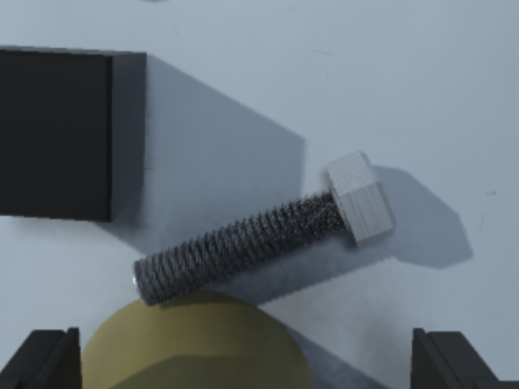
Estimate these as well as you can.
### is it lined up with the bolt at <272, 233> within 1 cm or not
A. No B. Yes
A

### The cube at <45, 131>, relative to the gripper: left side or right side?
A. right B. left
B

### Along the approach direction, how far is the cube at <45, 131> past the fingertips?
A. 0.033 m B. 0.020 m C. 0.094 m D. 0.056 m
B

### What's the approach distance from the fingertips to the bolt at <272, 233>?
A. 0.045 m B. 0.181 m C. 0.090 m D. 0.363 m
A

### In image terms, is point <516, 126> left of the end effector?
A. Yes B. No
B

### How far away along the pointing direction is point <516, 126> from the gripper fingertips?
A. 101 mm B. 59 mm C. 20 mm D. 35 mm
B

